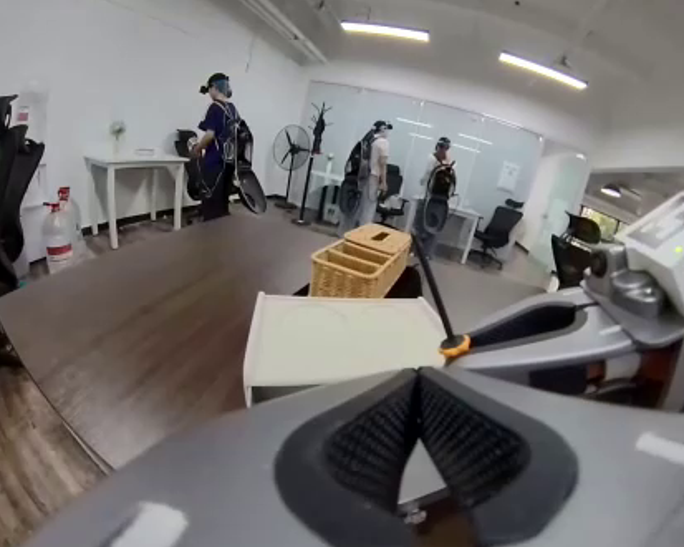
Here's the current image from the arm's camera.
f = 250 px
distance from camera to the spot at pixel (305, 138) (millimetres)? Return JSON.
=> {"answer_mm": 3925}
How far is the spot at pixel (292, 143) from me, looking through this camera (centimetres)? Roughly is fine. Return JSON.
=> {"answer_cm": 400}
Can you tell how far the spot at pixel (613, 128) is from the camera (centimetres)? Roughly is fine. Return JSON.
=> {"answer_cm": 207}
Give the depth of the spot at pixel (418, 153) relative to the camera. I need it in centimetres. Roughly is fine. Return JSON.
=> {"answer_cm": 359}
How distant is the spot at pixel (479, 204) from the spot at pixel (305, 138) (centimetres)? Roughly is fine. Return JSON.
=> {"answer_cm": 312}
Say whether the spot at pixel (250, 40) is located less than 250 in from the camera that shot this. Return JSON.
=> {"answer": true}
